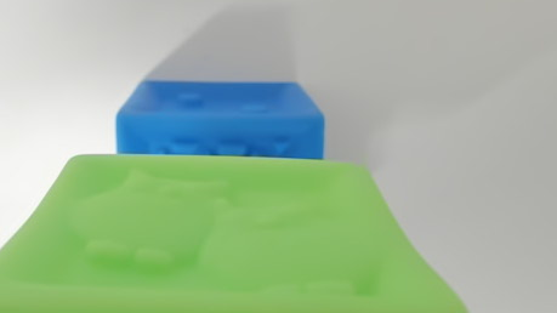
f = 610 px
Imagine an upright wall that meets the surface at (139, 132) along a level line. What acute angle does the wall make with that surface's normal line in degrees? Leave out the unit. 7
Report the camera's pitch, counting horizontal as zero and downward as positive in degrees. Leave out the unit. 73
